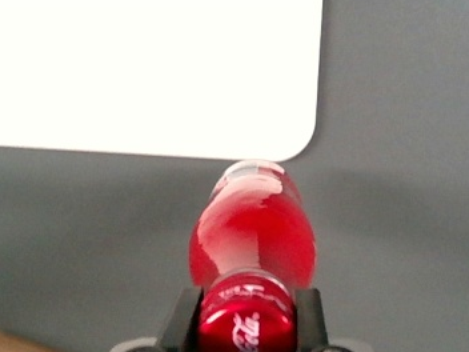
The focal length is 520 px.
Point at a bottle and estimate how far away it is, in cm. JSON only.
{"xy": [252, 250], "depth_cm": 16.0}
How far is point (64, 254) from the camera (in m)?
0.453
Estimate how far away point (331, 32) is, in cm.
41.5
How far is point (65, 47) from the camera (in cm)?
42.3
